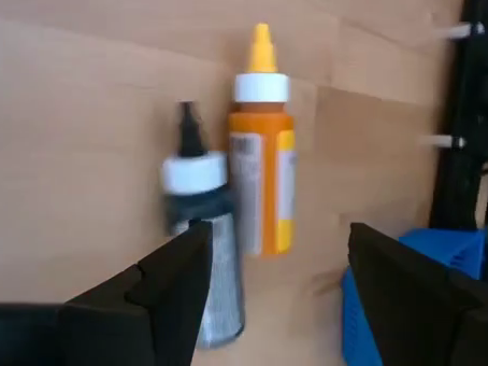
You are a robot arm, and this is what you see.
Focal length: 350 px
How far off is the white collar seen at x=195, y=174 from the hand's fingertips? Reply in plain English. I estimate 6 cm.
